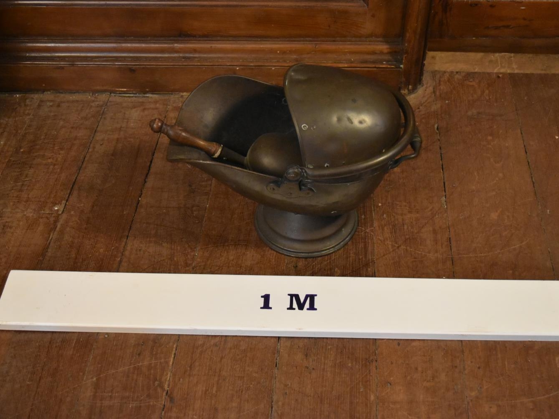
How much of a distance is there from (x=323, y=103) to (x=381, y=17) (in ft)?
1.97

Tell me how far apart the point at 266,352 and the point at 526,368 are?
47 centimetres

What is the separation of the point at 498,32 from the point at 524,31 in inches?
2.6

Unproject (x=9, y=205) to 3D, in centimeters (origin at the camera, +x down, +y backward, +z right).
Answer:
(-1, -136, -61)

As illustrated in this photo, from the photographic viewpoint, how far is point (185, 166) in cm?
144

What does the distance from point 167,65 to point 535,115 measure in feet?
3.08

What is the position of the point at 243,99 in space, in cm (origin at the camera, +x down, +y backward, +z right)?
(-22, -121, -7)

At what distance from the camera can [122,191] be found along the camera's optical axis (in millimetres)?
1382

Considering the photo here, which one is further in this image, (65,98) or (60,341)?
(65,98)

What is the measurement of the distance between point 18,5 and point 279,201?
91 cm

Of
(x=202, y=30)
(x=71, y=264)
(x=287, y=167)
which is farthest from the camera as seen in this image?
(x=202, y=30)

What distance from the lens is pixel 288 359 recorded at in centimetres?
110

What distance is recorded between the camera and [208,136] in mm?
1205

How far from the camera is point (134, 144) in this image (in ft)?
4.86

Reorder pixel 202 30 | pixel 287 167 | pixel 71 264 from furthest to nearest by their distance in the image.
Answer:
pixel 202 30
pixel 71 264
pixel 287 167

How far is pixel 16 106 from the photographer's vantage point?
1589 mm

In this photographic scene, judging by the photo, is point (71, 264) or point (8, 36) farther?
point (8, 36)

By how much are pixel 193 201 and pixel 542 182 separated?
2.60 ft

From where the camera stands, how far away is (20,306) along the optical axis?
116 cm

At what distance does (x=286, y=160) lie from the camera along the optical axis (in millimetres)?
1078

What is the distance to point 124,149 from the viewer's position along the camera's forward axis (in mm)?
1471

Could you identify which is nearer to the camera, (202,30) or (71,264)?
(71,264)

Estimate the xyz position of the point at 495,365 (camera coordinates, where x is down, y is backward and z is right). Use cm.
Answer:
(28, -108, 39)
